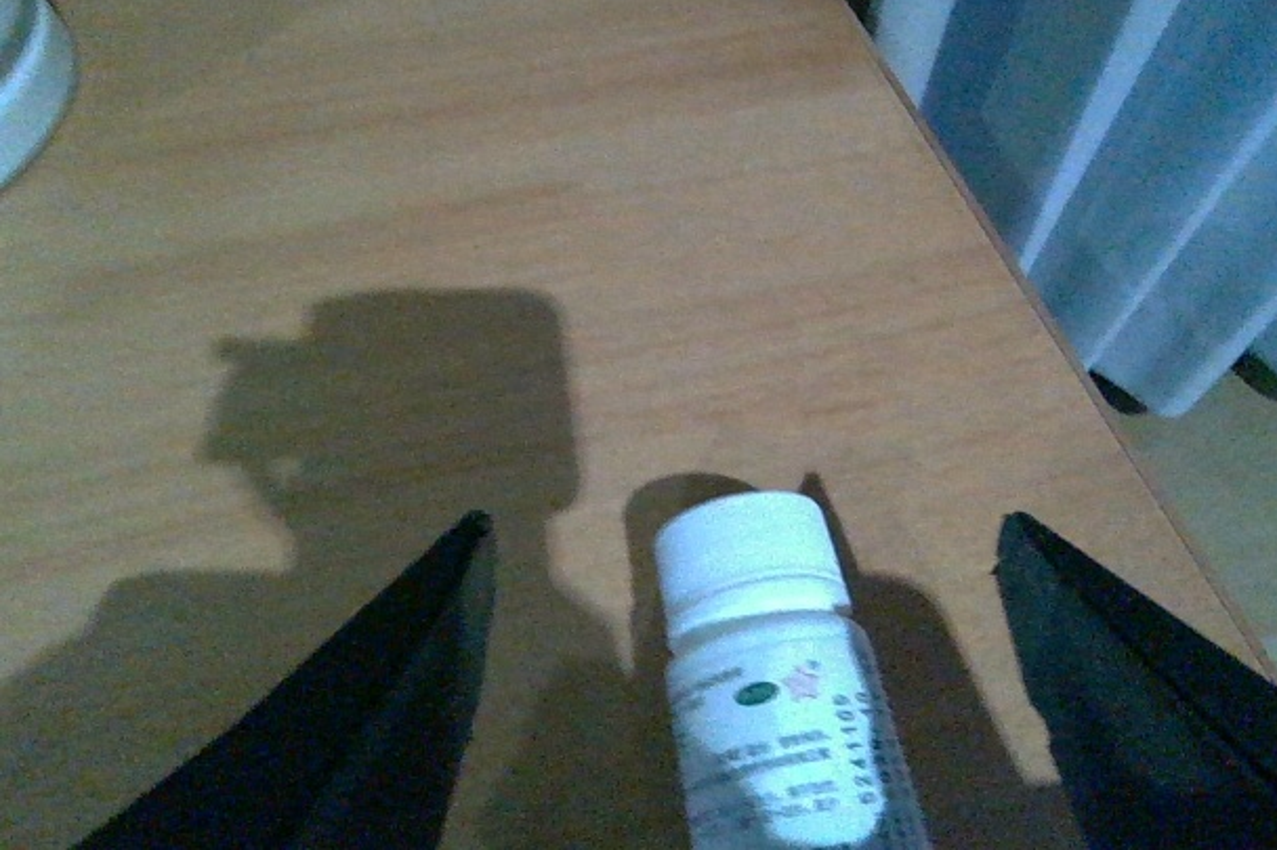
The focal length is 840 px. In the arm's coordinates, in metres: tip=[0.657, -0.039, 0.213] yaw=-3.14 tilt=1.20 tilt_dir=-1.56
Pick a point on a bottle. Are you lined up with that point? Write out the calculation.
Bottle: pixel (767, 685)
Spot straight below the gripper: (727, 617)
Offset right in the picture ≈ 0.005 m
Offset up in the picture ≈ -0.009 m
Picture right, in the arm's axes = (cos(yaw), sin(yaw)) = (cos(-3.14), sin(-3.14)) = (-1.000, -0.002)
Picture up, in the arm's axes = (-sin(yaw), cos(yaw)) = (0.002, -1.000)
Move = offset right × picture right + offset up × picture up = 0.005 × (-1.000, -0.002) + (-0.009) × (0.002, -1.000) = (-0.005, 0.009) m
New position = tip + move = (0.657, -0.039) + (-0.005, 0.009) = (0.652, -0.030) m
Distance to move = √((-0.005)² + 0.009²) = 0.010 m
Lined up (within 0.02 m)? 0.010 < 0.02, so yes
